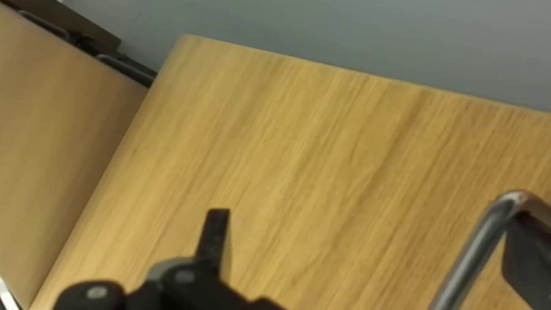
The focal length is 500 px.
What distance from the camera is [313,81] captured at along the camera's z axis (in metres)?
0.378

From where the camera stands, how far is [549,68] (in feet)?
2.072

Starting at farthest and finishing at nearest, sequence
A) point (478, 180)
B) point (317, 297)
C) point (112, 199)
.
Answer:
point (112, 199)
point (317, 297)
point (478, 180)

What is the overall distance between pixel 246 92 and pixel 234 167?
0.215 feet

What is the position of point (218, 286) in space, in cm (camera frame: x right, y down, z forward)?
(-1.3, 2.9, 11.1)

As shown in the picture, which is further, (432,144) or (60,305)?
(432,144)

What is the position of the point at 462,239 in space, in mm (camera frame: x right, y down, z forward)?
(102, 46, 277)

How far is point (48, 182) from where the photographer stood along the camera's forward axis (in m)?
0.465

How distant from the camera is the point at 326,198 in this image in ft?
1.107

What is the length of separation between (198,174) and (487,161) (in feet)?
0.749

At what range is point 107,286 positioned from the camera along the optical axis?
4.28 inches

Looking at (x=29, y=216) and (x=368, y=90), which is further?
(x=29, y=216)

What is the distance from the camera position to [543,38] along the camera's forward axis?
0.649 m

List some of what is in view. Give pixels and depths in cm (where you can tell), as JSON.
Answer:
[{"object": "bent metal bar handle", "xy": [473, 265]}, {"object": "wood-grain cabinet door", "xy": [305, 142], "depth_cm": 36.3}]

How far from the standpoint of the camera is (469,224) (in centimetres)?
27.7

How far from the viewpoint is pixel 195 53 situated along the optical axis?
0.477 meters

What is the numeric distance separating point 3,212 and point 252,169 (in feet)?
0.784

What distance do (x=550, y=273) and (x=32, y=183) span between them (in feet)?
1.434
